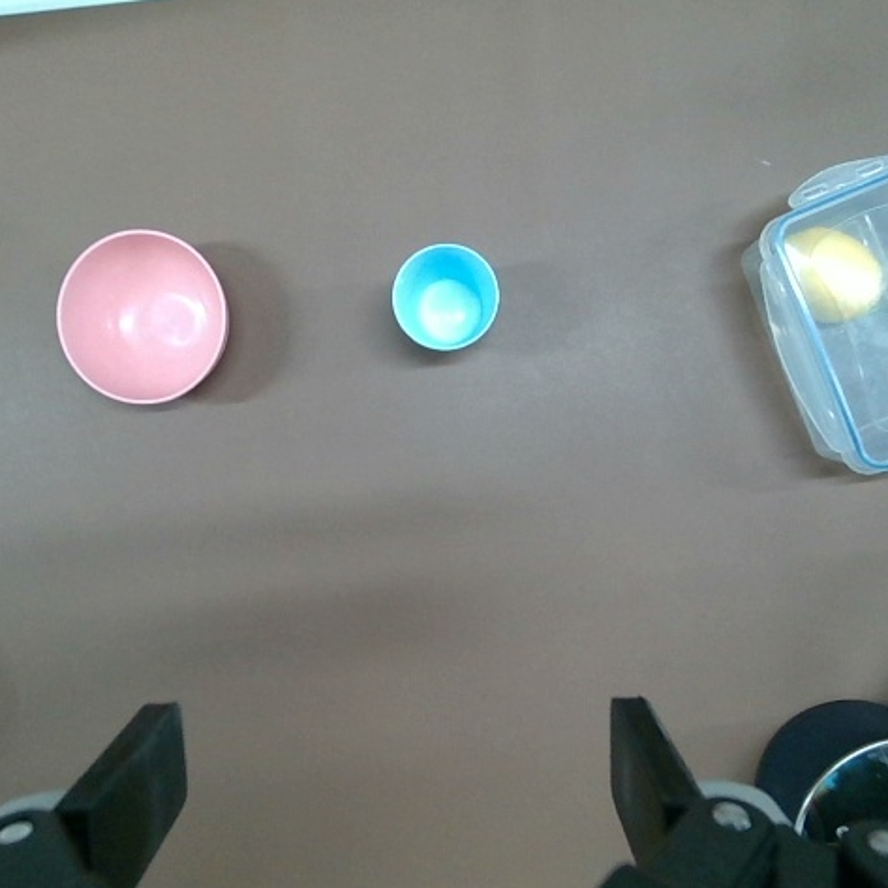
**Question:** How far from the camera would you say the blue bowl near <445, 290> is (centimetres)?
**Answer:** 59.4 centimetres

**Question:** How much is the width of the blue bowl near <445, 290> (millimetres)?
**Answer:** 80 millimetres

